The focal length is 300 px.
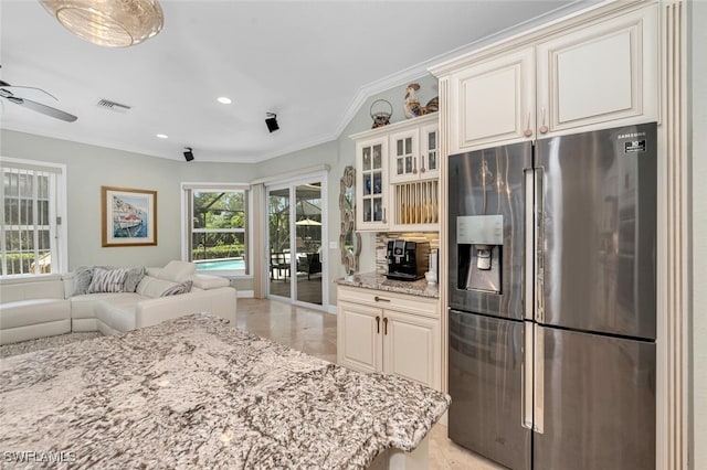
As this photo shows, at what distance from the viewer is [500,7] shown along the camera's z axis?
2189mm

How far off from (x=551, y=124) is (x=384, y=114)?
177cm

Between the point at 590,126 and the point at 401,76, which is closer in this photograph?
the point at 590,126

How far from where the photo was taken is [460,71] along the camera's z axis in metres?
1.95

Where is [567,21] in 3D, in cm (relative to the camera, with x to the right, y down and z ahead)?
(110, -110, 156)

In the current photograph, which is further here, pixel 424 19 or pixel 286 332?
pixel 286 332

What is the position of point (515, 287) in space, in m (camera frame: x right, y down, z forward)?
(0.90, 0.29, 1.68)

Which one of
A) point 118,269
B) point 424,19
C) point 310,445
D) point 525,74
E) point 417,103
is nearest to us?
point 310,445

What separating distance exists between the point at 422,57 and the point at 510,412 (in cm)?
288

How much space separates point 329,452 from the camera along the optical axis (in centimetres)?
56

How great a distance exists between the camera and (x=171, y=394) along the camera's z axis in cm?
76

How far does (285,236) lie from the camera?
227 inches

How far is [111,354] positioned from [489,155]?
197cm

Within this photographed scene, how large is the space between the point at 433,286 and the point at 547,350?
91cm

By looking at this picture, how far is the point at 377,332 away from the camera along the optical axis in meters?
2.50

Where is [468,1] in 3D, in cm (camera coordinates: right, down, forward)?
(81, -164, 213)

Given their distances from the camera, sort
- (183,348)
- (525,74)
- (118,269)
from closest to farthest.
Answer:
(183,348) → (525,74) → (118,269)

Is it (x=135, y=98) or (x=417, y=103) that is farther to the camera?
(x=135, y=98)

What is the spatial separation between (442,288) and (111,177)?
571 centimetres

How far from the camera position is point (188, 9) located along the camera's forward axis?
209cm

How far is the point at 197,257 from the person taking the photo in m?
6.11

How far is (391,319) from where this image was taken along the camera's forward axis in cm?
240

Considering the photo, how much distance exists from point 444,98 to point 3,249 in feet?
19.3
